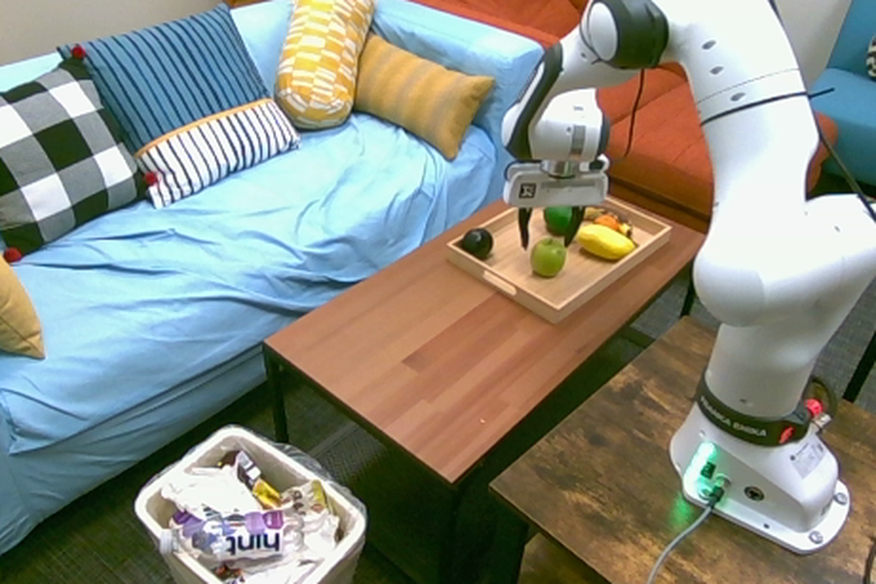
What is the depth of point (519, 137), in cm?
124.4
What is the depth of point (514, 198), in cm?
141.9
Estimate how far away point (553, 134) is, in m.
1.246
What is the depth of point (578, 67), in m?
1.092
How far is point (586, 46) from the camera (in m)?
1.074
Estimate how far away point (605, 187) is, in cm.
143.7
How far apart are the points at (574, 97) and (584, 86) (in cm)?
17.6
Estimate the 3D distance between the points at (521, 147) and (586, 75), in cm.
19.2
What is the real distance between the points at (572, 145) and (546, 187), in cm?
17.5
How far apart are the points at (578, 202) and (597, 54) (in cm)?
43.2
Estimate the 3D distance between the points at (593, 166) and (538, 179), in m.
0.103
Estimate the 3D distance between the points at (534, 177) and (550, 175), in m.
0.029
